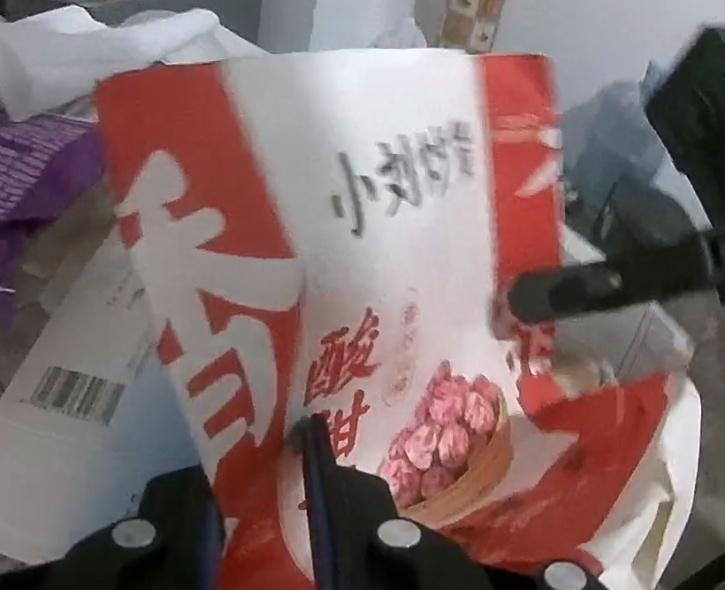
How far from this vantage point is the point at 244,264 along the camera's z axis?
0.090 metres

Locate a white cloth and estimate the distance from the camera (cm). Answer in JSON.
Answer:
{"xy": [64, 56], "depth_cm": 16.2}

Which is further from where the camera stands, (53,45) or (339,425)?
(53,45)

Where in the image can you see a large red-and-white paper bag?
(400, 268)

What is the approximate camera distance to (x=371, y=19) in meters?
1.571

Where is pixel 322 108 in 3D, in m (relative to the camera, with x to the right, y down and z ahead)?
(-0.007, -0.036, 0.102)

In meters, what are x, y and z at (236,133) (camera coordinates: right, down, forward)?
(-0.020, -0.027, 0.086)

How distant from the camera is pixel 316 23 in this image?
139.1 cm

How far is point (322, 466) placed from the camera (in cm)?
9.6

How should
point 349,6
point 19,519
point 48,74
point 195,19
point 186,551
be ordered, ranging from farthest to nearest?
point 349,6, point 195,19, point 48,74, point 19,519, point 186,551

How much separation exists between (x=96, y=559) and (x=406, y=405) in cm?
10.0

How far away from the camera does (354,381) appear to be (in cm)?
12.9

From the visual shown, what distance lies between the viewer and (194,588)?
6.6 centimetres

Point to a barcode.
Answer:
(78, 394)

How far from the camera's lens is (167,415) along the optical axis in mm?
131

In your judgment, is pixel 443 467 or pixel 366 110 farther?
pixel 443 467

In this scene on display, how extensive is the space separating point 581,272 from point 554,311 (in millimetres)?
17

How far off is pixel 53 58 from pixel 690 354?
13.86 inches

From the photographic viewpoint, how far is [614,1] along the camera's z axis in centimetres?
137.8

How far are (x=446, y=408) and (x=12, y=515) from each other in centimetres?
12.8
